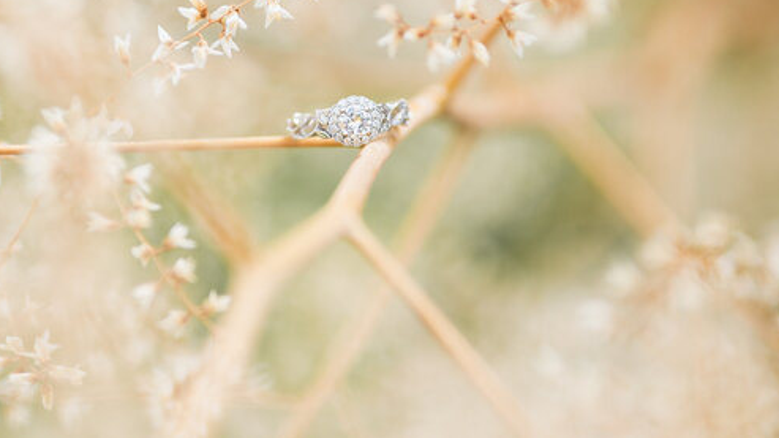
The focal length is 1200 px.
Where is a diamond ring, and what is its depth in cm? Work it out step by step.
Pixel: (349, 122)
Opposite edges: (288, 127), (410, 114)
Apparent span = √((410 - 288)² + (127 - 114)²) = 123 px
True span ≈ 1.9 cm
Depth = focal length × true span / apparent span = 1200 × 1.9 / 123 = 18.5 cm
